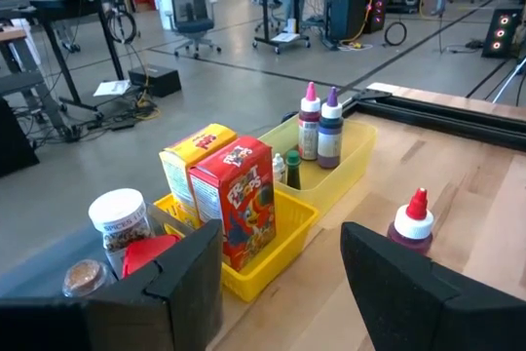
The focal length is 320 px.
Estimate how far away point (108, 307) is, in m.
0.039
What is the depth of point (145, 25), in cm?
559.4
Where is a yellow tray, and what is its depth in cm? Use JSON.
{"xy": [245, 282], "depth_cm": 26.5}
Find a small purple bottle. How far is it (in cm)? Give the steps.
Position in the image: (330, 125)
Endpoints: (328, 168), (332, 87)
Span in the image = √((332 - 328)² + (168 - 87)²) = 81 px
Actual span ≈ 11.7 cm
Distance from the camera = focal length × actual span / span in the image = 320 × 11.7 / 81 = 46.2 cm
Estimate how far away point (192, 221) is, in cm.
33.4
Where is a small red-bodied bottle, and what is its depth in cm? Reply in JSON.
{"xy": [410, 228], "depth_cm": 24.6}
